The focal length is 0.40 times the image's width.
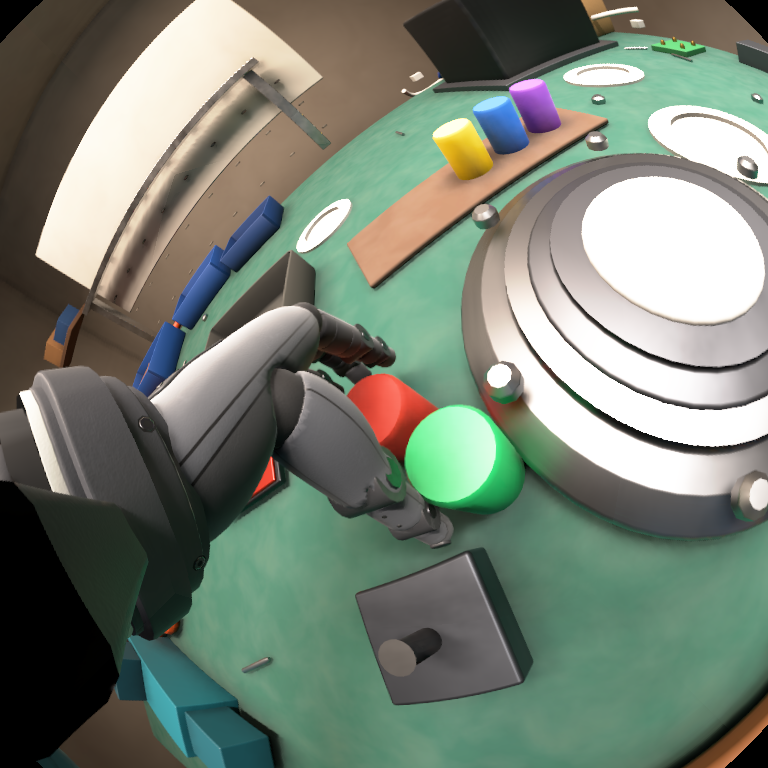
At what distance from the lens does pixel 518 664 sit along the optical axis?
92mm

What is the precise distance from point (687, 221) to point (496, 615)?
22.3 cm

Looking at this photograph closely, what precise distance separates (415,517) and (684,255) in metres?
0.178

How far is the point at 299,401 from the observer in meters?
0.086

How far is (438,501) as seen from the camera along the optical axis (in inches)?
4.69

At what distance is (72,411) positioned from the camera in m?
0.032

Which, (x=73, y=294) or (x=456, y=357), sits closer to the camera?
(x=456, y=357)

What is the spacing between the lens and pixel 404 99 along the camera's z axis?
4.827 ft

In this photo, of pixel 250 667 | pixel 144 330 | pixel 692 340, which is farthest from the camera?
pixel 144 330

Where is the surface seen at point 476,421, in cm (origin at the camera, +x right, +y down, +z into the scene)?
(3.9, 1.6, 12.5)

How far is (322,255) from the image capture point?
423 millimetres

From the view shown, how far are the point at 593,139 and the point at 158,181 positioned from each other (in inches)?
51.76

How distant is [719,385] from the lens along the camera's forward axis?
0.248 ft

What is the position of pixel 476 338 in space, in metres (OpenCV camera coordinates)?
(0.057, -0.028, 0.184)

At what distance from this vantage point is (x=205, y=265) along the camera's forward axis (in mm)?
844

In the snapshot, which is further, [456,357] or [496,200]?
[496,200]

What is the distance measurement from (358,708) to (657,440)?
0.842 feet

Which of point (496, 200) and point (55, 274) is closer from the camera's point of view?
point (496, 200)

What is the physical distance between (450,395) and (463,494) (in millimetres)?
101

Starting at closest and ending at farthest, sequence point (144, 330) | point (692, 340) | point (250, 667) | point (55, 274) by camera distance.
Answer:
point (692, 340) < point (250, 667) < point (144, 330) < point (55, 274)

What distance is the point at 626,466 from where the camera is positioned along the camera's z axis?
0.339ft

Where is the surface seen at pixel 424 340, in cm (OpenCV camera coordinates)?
(3.2, -3.4, 24.1)

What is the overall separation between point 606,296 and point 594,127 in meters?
0.288
